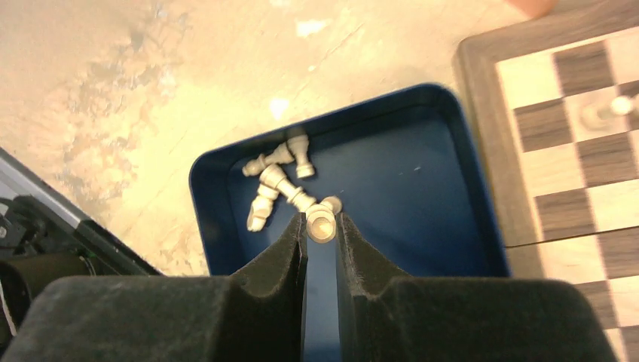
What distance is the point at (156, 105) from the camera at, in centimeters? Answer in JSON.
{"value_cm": 29.4}
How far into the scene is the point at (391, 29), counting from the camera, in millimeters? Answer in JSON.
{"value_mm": 255}
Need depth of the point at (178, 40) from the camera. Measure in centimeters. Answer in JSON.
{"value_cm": 29.1}
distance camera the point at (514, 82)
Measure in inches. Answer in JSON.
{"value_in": 8.4}
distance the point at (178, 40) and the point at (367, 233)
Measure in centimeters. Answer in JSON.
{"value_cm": 23.7}
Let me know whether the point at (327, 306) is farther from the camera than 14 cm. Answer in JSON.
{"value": true}
